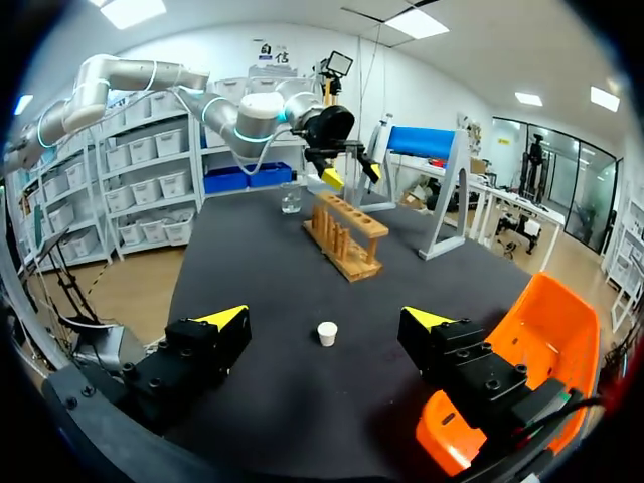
The distance from the camera to point x=271, y=399 is 16.0 centimeters.
The distance from the camera to point x=409, y=359 is 20.4 centimeters.
The distance from the camera to point x=471, y=144 is 369.8 centimeters.
The distance from the camera to point x=423, y=171 is 206.2 centimeters.
The distance from the camera to point x=415, y=369 is 19.0 centimeters.
The distance from the camera to point x=431, y=122 is 308.4 centimeters.
The range from the camera to point x=389, y=278 is 35.2 centimeters.
